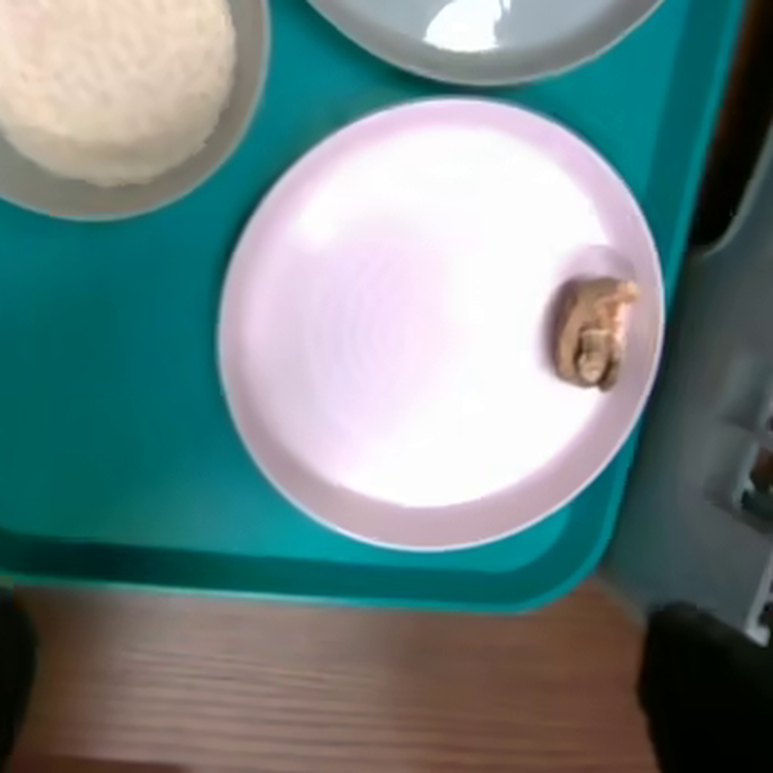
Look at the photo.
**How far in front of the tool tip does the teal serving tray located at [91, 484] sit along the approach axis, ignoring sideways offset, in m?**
0.19m

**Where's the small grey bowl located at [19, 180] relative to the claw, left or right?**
left

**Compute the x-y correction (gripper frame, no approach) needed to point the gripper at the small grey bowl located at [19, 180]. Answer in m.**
left 0.11m / up 0.02m

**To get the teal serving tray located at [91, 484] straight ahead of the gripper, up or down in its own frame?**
down

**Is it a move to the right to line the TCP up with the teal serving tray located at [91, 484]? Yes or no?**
no

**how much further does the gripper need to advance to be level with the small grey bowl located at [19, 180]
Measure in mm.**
184mm

